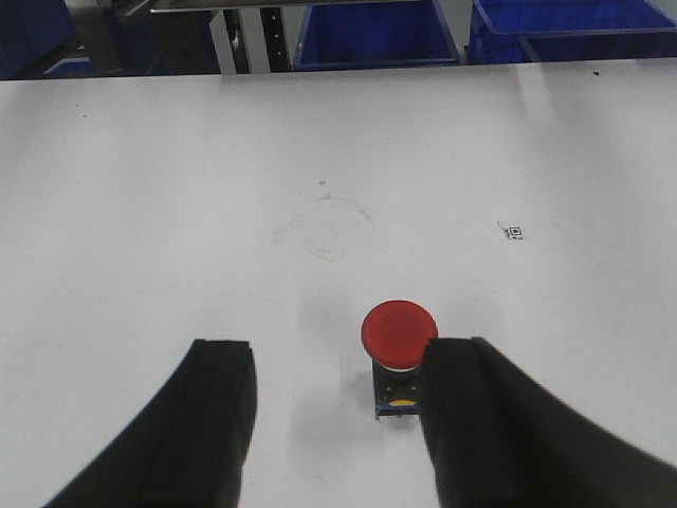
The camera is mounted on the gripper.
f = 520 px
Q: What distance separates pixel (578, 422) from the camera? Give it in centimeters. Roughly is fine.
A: The camera is 8 cm from pixel (578, 422).
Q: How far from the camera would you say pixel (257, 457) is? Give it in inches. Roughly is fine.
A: About 12 in.
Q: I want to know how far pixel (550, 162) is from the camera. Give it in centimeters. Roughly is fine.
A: That's 44 cm.
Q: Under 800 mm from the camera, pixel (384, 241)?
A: yes
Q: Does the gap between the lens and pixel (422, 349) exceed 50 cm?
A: no
